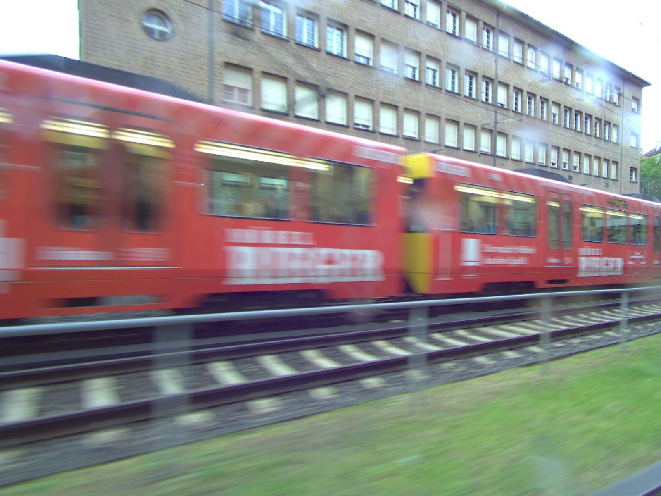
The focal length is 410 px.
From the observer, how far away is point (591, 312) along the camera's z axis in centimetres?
1030

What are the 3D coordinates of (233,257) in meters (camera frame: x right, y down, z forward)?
(-1.50, 0.15, 6.47)

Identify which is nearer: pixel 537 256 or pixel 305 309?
pixel 305 309

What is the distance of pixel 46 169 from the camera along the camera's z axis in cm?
525

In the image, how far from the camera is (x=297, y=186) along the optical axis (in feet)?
23.0

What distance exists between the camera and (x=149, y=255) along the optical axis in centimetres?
586

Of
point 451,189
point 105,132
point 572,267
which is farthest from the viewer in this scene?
point 572,267

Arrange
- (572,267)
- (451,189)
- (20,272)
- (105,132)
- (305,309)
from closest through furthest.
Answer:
(20,272) < (105,132) < (305,309) < (451,189) < (572,267)

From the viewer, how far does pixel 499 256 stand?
393 inches

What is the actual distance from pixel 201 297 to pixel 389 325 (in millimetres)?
3569

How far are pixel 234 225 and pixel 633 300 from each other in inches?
495

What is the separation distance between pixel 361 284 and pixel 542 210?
21.9 ft

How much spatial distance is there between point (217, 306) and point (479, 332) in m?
4.77

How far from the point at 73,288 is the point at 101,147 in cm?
179

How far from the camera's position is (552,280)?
12.7 metres

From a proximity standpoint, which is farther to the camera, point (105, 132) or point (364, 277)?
point (364, 277)

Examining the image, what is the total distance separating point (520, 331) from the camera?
771 cm

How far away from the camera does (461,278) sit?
9307 millimetres

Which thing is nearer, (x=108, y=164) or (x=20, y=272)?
(x=20, y=272)

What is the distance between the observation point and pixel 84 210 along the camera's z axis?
5447 millimetres

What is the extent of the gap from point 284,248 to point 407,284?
2.88m

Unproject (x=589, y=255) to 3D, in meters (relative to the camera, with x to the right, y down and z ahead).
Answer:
(8.19, 0.22, 12.38)

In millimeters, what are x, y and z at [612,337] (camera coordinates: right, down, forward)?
(5177, 1578, 7161)
